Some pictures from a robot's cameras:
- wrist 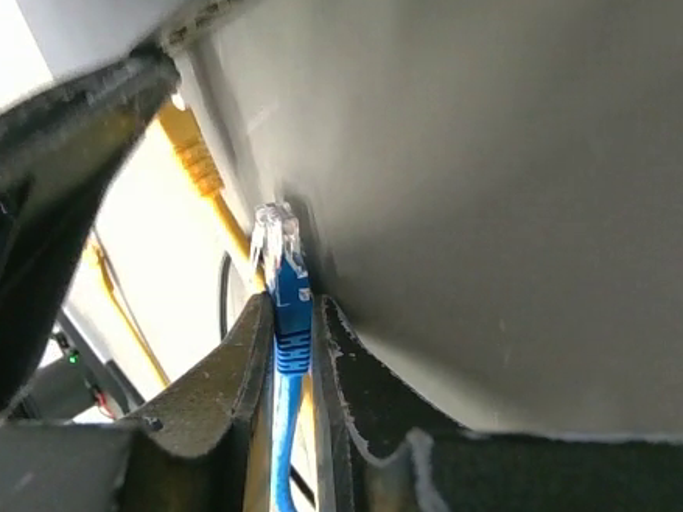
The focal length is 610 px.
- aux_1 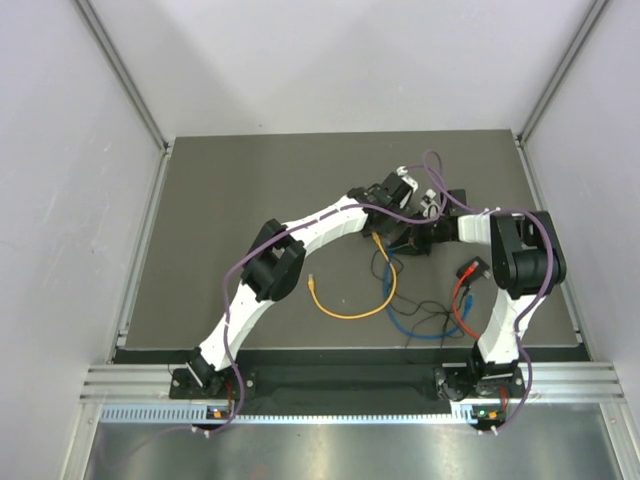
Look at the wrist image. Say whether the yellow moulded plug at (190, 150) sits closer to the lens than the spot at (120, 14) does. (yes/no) No.
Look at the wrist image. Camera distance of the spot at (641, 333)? Approx. 3.3in.
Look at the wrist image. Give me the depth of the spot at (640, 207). Approx. 3.0in.
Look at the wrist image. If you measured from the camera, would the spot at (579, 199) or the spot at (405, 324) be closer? The spot at (579, 199).
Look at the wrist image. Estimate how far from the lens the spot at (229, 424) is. Approx. 2.9in.
